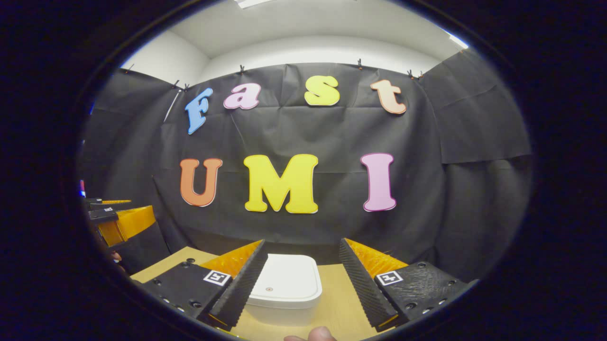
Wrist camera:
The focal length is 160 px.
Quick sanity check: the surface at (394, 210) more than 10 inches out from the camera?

yes

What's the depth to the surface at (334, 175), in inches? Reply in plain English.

The distance from the camera to the surface at (334, 175) is 25.1 inches.

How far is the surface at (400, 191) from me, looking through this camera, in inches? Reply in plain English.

In this image, the depth of the surface at (400, 191) is roughly 23.9 inches.

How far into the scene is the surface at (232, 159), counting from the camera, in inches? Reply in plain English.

The distance from the camera to the surface at (232, 159) comes out to 26.6 inches.

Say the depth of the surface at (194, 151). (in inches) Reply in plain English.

The estimated depth of the surface at (194, 151) from the camera is 27.0 inches.

